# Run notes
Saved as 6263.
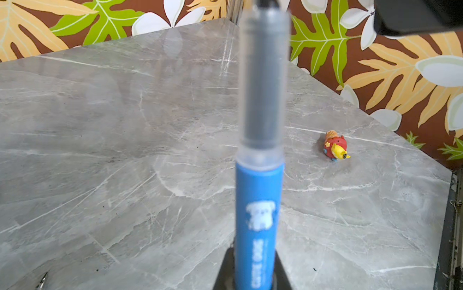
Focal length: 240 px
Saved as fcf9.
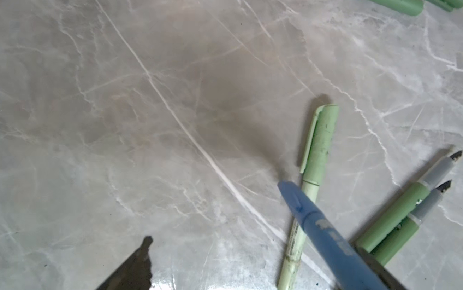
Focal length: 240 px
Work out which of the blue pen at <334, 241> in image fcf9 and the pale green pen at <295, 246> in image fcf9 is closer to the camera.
blue pen

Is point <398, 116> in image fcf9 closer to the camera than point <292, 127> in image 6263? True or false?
true

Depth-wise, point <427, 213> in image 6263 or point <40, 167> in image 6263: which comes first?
point <40, 167> in image 6263

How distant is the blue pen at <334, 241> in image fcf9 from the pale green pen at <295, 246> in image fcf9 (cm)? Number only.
8.5

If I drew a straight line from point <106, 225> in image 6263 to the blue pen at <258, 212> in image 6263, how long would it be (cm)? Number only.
29.4

